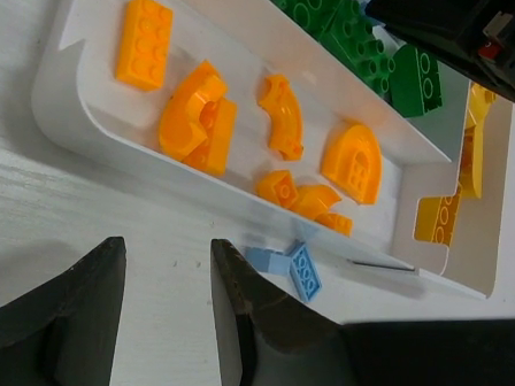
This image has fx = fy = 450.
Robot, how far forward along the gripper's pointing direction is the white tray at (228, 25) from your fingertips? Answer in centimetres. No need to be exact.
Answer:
10 centimetres
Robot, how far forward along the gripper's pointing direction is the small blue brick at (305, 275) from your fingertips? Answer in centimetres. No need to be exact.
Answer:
4 centimetres
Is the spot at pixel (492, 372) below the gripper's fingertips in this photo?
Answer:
yes
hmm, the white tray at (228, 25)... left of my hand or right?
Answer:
right
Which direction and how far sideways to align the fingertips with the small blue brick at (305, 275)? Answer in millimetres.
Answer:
right by 70 millimetres
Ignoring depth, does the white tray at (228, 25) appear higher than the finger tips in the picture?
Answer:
yes
